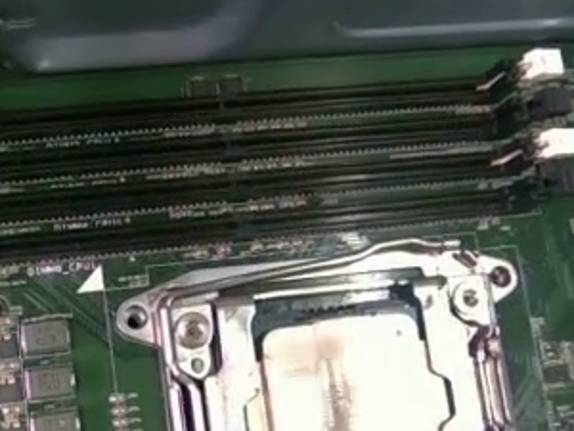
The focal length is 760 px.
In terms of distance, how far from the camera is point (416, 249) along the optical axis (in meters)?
0.201

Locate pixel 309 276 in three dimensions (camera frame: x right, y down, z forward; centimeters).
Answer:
(0.5, 1.5, 19.1)

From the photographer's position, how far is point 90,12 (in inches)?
6.87

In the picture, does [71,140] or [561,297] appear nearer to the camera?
[71,140]

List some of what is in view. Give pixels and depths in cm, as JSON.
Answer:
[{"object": "metal-framed socket", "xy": [199, 418], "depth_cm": 17.2}]

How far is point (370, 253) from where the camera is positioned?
0.197 metres

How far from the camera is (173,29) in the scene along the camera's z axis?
0.623 ft

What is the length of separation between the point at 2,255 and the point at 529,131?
0.135 meters

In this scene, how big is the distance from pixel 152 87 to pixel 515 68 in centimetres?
9.2

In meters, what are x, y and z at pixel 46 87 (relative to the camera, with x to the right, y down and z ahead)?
(-0.060, -0.032, 0.187)

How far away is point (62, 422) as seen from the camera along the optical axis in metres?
0.162

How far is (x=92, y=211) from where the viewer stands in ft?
0.593

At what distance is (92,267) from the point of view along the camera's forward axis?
0.587 ft

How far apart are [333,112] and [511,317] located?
7.0cm

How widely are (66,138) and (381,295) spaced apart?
8.7 cm

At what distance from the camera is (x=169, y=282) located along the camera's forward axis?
0.182 meters

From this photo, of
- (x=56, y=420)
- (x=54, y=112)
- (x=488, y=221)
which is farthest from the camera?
(x=488, y=221)

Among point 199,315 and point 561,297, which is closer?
point 199,315
